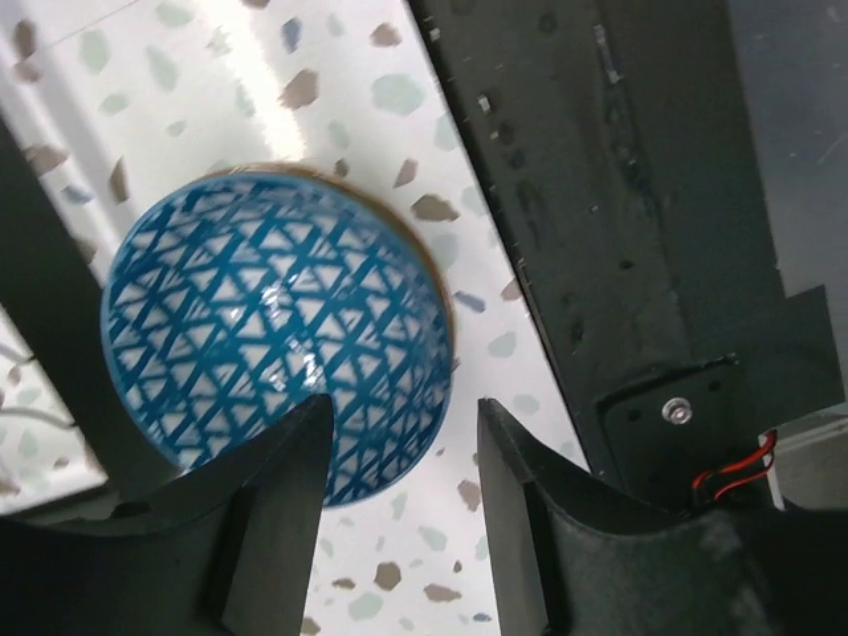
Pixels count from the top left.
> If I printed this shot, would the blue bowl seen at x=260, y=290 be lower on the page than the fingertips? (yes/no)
No.
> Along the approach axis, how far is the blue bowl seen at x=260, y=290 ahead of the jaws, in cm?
6 centimeters from the fingertips.
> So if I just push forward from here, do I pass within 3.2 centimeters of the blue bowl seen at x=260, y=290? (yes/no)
no
